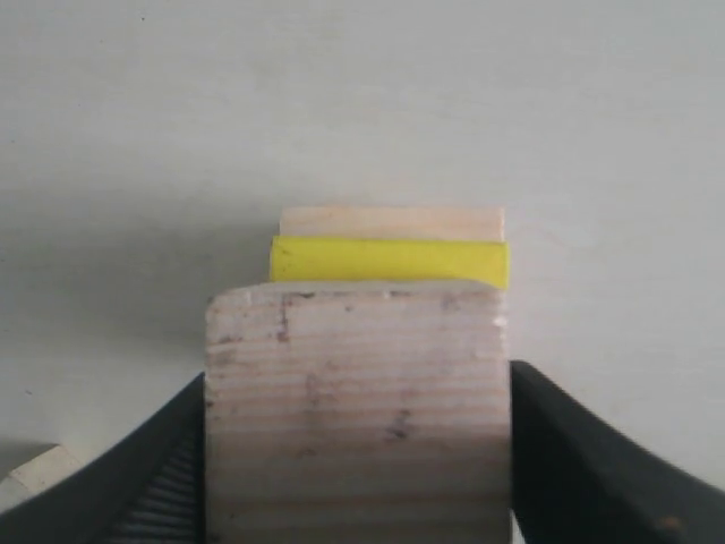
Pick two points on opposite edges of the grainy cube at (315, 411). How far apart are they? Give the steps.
Actual span ≈ 5.1 cm
Endpoints: (205, 411), (510, 411)
Span in pixels = 510 - 205 = 305 px
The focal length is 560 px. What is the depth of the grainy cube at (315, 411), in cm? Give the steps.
Distance from the camera = focal length · actual span / span in pixels = 560 · 5.1 / 305 = 9.4 cm
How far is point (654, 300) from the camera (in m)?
0.270
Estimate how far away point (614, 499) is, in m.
0.072
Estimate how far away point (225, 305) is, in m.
0.093
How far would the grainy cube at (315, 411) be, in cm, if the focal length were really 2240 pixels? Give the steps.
Distance from the camera = focal length · actual span / span in pixels = 2240 · 5.1 / 305 = 37.5 cm
